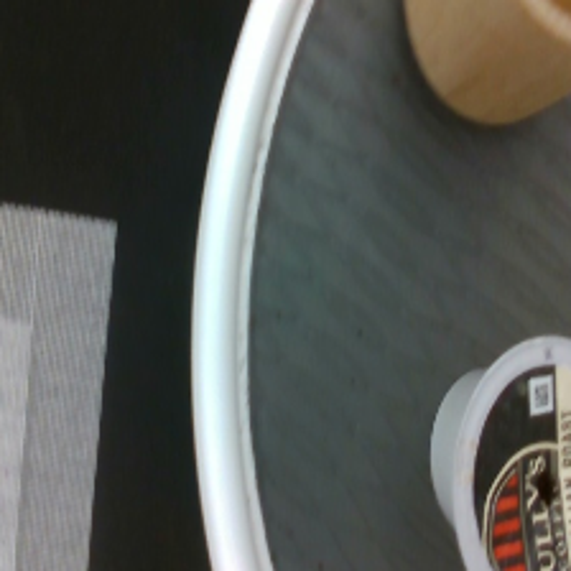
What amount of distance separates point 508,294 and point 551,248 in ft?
0.057

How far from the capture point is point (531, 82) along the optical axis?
0.157 metres

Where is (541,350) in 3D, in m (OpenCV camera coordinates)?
(0.062, 0.011, 0.160)

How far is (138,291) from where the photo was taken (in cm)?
36.8

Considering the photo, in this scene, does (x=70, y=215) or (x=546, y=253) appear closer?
(x=546, y=253)

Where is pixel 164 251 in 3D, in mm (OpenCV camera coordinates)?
(-77, -14, 368)

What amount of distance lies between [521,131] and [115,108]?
246 millimetres

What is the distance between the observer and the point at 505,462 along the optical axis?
160mm

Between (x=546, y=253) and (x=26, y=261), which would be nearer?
(x=546, y=253)

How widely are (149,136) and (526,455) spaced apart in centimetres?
26.9

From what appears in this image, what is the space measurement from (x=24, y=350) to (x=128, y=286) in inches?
2.51

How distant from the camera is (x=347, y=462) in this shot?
0.654 ft

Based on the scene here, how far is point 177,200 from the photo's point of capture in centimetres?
36.9

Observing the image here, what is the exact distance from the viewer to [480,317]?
204mm

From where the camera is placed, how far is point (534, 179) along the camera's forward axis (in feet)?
0.675

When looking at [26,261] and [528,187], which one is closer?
[528,187]

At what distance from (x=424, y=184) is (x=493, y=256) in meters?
0.027

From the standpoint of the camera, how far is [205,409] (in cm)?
19.0

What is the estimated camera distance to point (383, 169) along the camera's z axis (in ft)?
0.665

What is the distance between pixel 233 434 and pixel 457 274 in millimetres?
80

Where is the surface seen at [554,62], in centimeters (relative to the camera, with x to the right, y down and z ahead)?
(5.9, -3.4, 14.3)
